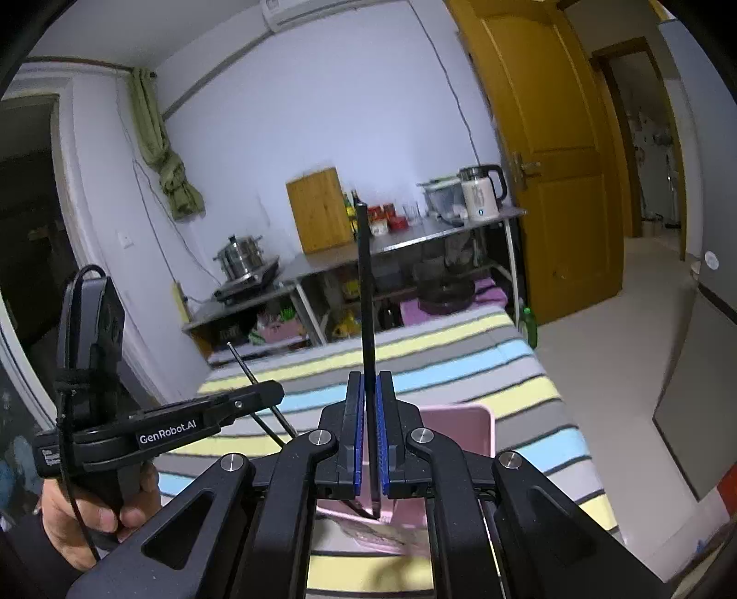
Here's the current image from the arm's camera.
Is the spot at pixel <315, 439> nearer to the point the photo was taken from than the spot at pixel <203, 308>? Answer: yes
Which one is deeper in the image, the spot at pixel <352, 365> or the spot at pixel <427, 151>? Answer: the spot at pixel <427, 151>
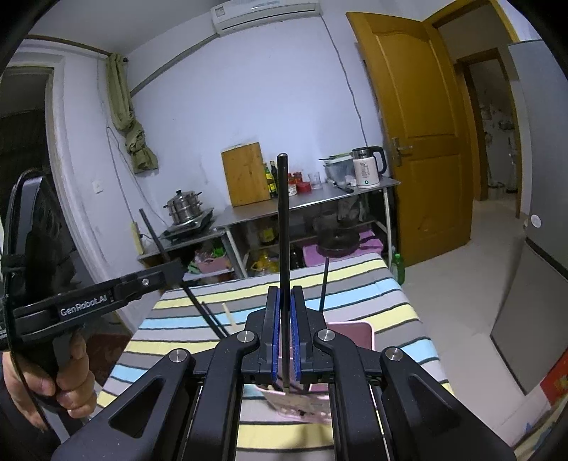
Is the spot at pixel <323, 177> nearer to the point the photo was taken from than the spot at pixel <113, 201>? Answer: no
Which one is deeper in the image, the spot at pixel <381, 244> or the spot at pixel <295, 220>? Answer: the spot at pixel <295, 220>
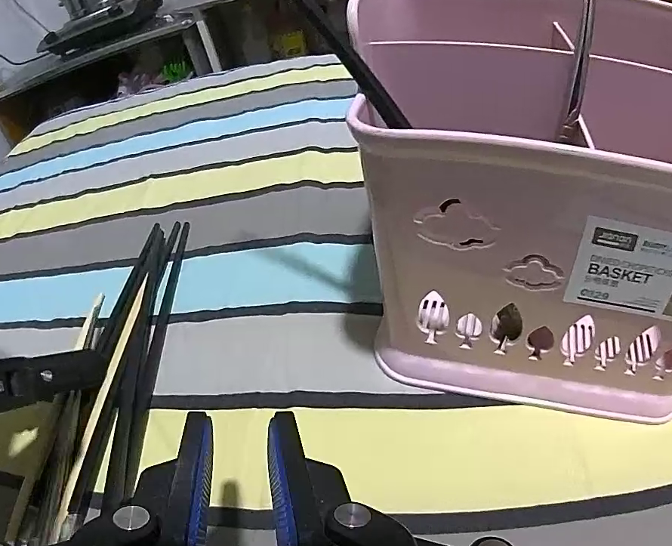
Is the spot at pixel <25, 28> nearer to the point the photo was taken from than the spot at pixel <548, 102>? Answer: no
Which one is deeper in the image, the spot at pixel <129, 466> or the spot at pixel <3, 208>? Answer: the spot at pixel <3, 208>
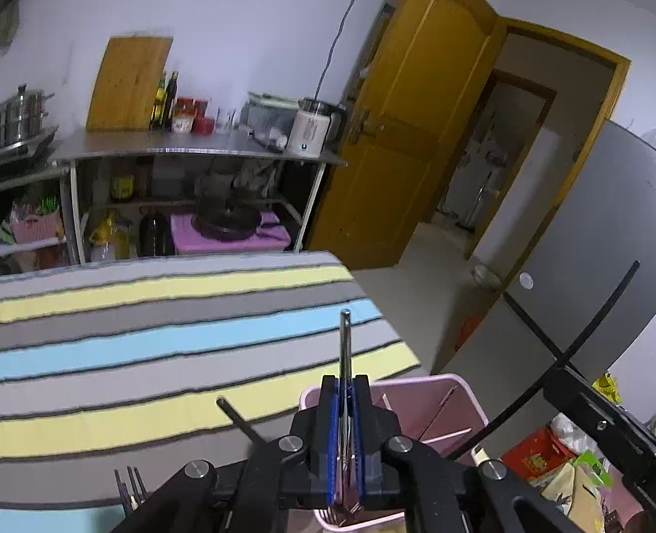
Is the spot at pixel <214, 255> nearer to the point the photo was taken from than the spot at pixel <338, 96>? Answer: yes
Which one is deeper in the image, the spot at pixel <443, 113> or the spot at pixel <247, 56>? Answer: the spot at pixel <443, 113>
